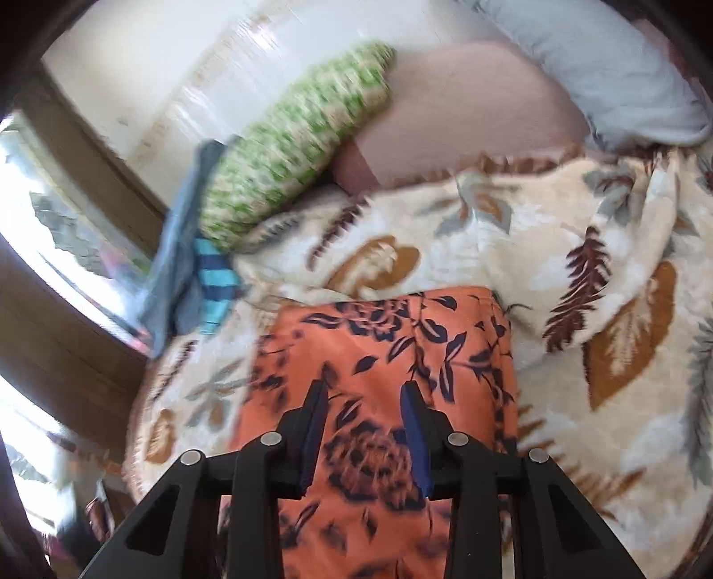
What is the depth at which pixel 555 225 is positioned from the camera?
23.7 cm

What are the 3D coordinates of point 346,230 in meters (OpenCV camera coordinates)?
(-0.023, -0.132, 0.421)

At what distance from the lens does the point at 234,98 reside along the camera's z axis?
0.61 meters

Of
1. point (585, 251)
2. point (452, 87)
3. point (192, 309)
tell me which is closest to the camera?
point (585, 251)

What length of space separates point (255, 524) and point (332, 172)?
61.3 cm

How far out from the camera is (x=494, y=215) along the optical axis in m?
0.28

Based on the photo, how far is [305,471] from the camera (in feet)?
0.23

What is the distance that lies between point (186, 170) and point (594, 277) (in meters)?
1.30

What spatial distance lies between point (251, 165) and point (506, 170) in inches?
17.42

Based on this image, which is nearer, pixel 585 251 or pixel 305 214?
pixel 585 251

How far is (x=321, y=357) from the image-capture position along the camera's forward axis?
0.746 feet

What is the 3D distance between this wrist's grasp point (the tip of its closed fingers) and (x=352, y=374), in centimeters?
7.8

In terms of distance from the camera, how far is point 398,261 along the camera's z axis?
32.6 centimetres

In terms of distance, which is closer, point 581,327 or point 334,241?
point 581,327

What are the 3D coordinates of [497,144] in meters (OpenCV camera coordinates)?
(0.237, -0.296, 0.368)

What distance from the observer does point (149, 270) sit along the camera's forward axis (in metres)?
0.86

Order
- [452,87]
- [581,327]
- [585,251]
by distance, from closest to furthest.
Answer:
[581,327] → [585,251] → [452,87]

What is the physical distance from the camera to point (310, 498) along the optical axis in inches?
6.00

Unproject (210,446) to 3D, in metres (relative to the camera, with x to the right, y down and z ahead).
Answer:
(-0.200, 0.175, 0.291)

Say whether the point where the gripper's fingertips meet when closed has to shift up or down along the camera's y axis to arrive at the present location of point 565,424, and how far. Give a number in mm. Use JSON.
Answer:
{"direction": "down", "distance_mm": 46}

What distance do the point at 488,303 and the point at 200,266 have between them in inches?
21.61

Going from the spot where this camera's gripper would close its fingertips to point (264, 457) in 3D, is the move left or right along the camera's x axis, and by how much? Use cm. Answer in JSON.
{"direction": "left", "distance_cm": 2.8}

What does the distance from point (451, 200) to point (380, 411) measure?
0.30m

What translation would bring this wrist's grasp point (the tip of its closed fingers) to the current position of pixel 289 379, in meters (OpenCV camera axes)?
(-0.062, 0.020, 0.094)

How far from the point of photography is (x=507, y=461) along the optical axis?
65 millimetres

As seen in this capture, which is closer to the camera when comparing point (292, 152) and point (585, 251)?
point (585, 251)

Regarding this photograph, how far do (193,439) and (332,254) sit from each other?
0.35 m
